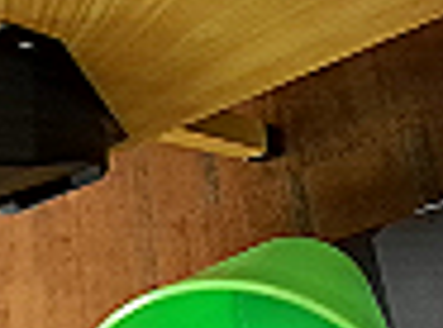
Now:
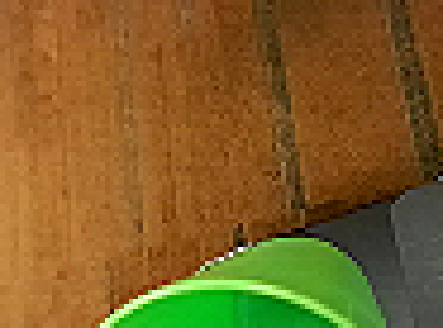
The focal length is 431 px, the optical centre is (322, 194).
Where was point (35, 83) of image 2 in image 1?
hidden
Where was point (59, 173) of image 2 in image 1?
[75, 273]
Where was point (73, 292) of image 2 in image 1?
out of view
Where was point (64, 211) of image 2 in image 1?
[81, 313]
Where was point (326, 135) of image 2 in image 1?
hidden
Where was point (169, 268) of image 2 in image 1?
out of view
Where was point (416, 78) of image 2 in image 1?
hidden
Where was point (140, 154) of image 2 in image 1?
[158, 267]
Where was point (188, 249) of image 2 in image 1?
out of view
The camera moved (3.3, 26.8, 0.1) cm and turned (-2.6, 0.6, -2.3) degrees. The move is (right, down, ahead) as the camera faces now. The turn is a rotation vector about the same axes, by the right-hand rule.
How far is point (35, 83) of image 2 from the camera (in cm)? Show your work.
Same point in image 1: hidden, so can't triangulate
Estimated depth ≈ 177.5 cm
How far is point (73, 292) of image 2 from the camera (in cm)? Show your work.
Same point in image 1: out of view, so can't triangulate
Estimated depth ≈ 151.1 cm
